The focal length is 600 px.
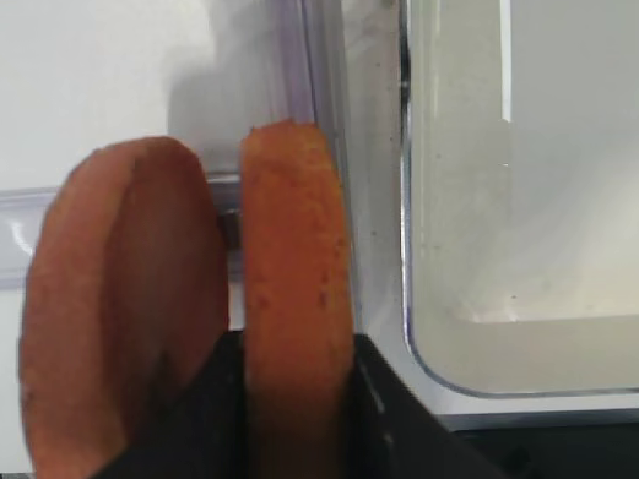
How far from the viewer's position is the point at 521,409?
0.228 m

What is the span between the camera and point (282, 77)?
16.1 centimetres

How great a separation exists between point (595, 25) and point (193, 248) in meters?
0.114

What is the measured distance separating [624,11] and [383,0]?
0.060 meters

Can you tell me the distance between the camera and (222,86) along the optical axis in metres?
0.163

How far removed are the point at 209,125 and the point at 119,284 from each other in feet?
0.259

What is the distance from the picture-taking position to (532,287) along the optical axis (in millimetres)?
197

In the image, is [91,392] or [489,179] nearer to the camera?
[91,392]

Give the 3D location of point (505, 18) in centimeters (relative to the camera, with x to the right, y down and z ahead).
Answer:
(4.7, -5.6, 15.3)

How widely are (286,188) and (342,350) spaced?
1.06 inches

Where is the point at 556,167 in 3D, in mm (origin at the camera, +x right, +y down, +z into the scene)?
(67, -21, 174)

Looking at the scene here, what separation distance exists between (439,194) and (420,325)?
0.044 metres

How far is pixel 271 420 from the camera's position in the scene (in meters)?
0.092

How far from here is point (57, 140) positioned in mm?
171

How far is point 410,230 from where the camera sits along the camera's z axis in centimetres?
18.0

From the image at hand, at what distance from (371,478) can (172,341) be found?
5.4cm

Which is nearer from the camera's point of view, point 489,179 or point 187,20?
point 187,20

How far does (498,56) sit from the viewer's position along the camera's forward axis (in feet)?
0.518

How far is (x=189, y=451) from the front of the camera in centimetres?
7.6

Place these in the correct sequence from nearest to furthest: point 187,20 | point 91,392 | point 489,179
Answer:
point 91,392 < point 187,20 < point 489,179

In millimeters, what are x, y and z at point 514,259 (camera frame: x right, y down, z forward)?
(61, 6, 191)

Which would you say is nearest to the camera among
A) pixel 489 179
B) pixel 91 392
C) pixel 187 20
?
pixel 91 392

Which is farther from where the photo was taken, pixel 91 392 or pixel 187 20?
pixel 187 20
